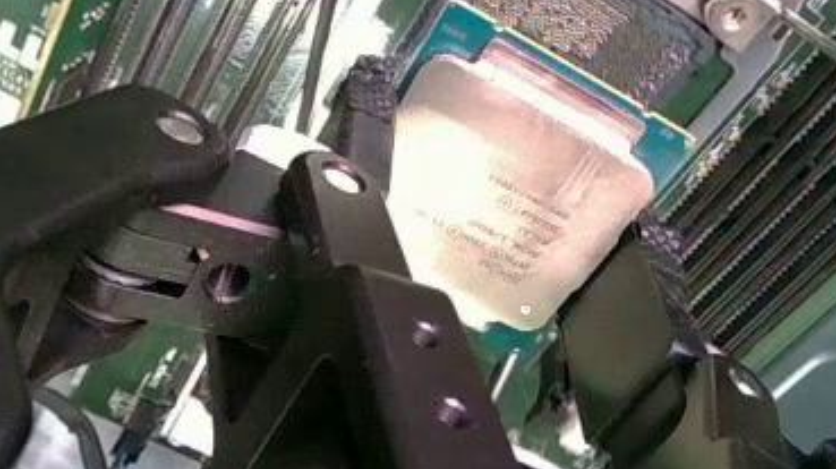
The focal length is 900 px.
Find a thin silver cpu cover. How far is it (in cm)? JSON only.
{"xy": [517, 182], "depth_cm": 14.3}
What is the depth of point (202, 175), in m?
0.103
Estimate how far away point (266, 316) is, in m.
0.108
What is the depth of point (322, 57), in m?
0.180
